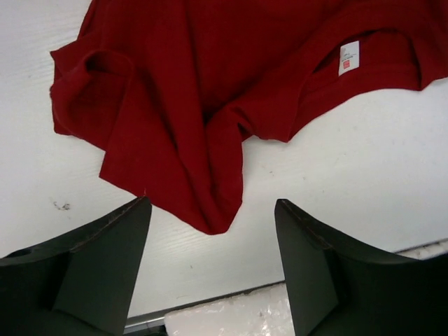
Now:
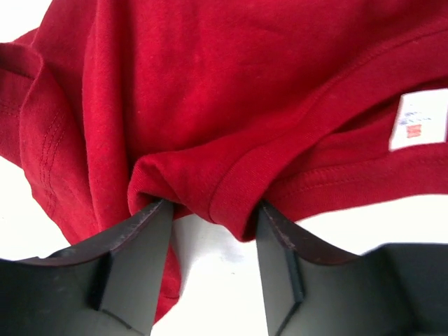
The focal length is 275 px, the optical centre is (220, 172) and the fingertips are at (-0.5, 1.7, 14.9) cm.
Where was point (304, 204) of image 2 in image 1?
[307, 115]
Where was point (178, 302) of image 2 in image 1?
[242, 204]
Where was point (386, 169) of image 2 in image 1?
[338, 87]
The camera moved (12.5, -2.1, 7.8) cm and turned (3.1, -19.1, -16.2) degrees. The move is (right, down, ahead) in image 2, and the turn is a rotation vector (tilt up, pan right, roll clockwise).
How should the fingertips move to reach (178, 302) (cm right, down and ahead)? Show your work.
In image 1: (242, 204)
Lens distortion: small
Corrected for the turn = (242, 204) rotated by (-3.1, 19.1, 16.2) degrees = (326, 241)
Shift in x = 326 − 178 = 148 px
Pixels from centre = 326 − 220 = 106 px
Depth = (focal length × move right − pixels from centre × move ahead) / shift = (275 × 12.5 − 106 × 7.8) / 148 = (3437.5 − 826.8) / 148 = 2610.7 / 148 = 17.6 cm
Right of the camera = (x − centre x) × depth / focal length = (178 − 220) × 17.6 / 275 = -2.7 cm
Down from the camera = (y − centre y) × depth / focal length = (302 − 172) × 17.6 / 275 = 8.3 cm
From the fingertips = (right, down, depth) − fingertips = (-2.7, 8.3, 17.6) − (-0.5, 1.7, 14.9) = (-2.2, 6.6, 2.7) cm
Between the fingers? no
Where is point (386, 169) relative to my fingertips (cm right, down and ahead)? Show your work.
In image 1: (338, 87)
Lens distortion: small
Corrected for the turn = (338, 87) rotated by (-3.1, 19.1, 16.2) degrees = (491, 143)
Shift in x = 491 − 386 = 105 px
Pixels from centre = 491 − 220 = 271 px
Depth = (focal length × move right − pixels from centre × move ahead) / shift = (275 × 12.5 − 271 × 7.8) / 105 = (3437.5 − 2113.8) / 105 = 1323.7 / 105 = 12.6 cm
Right of the camera = (x − centre x) × depth / focal length = (386 − 220) × 12.6 / 275 = 7.6 cm
Down from the camera = (y − centre y) × depth / focal length = (169 − 172) × 12.6 / 275 = -0.1 cm
From the fingertips = (right, down, depth) − fingertips = (7.6, -0.1, 12.6) − (-0.5, 1.7, 14.9) = (8.1, -1.8, -2.3) cm
Between the fingers? no
